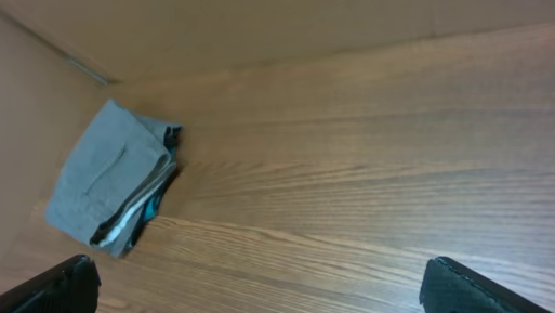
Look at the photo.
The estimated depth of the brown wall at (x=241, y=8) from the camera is 65.0 cm.
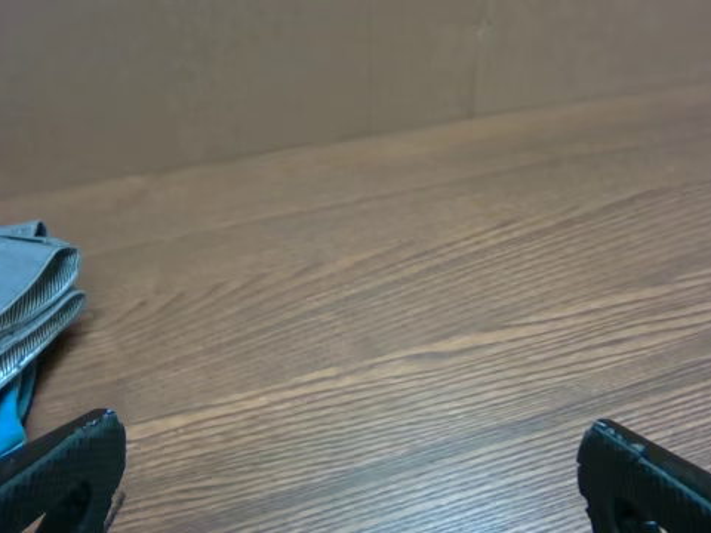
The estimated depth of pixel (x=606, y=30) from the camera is 64.3 cm.
